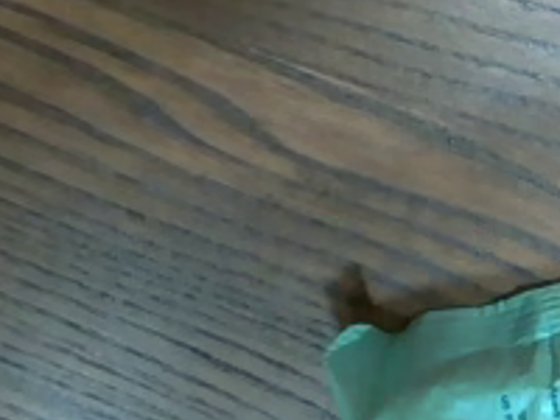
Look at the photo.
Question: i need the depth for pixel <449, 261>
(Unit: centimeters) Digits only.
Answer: 16.7

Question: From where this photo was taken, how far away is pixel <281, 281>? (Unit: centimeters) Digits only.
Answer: 17.1

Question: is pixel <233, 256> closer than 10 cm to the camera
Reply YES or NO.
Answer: NO

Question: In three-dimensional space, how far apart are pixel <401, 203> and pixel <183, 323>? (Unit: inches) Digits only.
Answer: 1.9

